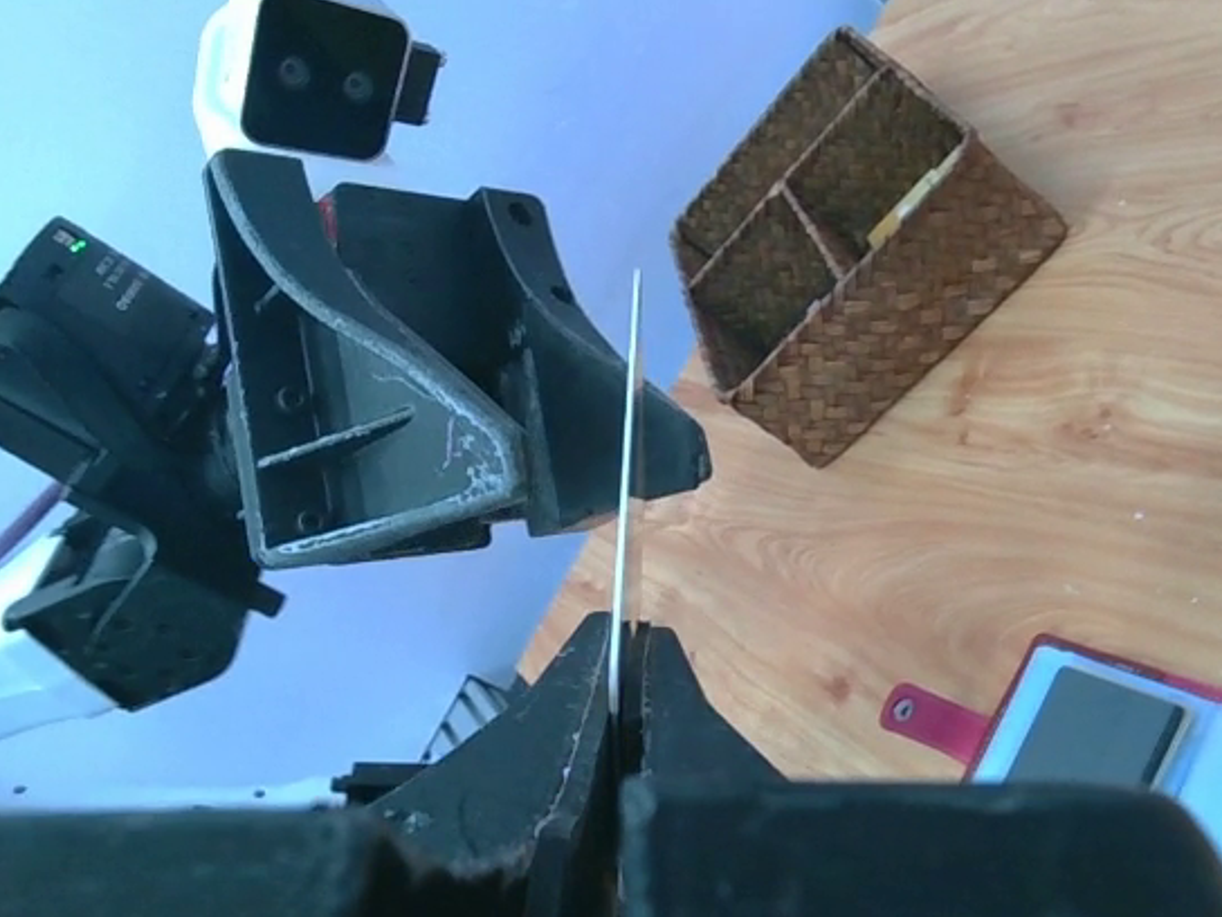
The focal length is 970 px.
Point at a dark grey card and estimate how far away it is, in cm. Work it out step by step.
Pixel: (1104, 729)
Endpoints: (1035, 720), (1161, 769)
Apparent span = sqrt((1161 - 1035)**2 + (769 - 720)**2) = 135 px
True span ~ 4.9 cm
Distance from the camera = focal length * true span / apparent span = 970 * 4.9 / 135 = 35.2 cm
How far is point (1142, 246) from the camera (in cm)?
45.4
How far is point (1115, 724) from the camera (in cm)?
34.3
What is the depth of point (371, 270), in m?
0.255
